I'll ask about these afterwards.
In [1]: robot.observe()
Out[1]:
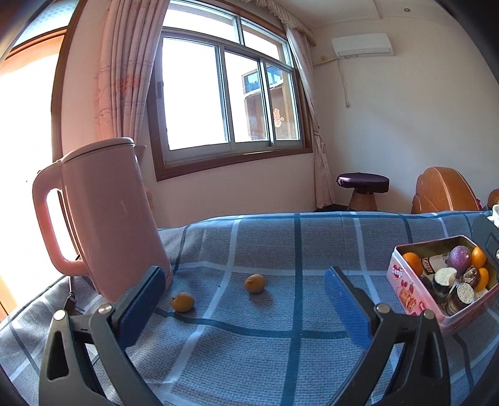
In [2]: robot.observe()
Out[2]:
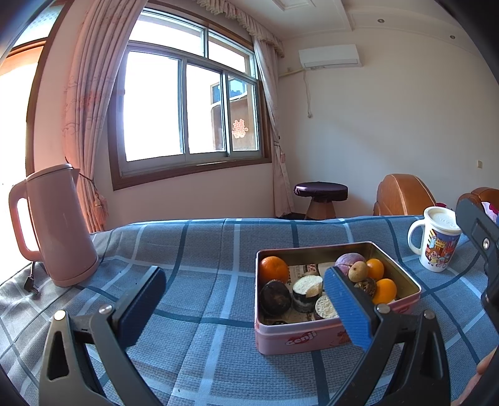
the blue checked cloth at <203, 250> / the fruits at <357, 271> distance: 10.0 inches
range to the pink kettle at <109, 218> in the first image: 7.6 inches
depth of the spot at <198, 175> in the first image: 44.7 inches
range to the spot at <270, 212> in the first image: 67.0 inches
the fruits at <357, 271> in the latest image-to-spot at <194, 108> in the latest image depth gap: 48.5 inches
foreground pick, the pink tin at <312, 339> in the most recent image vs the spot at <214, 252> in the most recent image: the pink tin at <312, 339> in the most recent image
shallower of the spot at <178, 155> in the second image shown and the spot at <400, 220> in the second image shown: the spot at <400, 220> in the second image shown
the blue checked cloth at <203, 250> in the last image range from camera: 13.1 inches
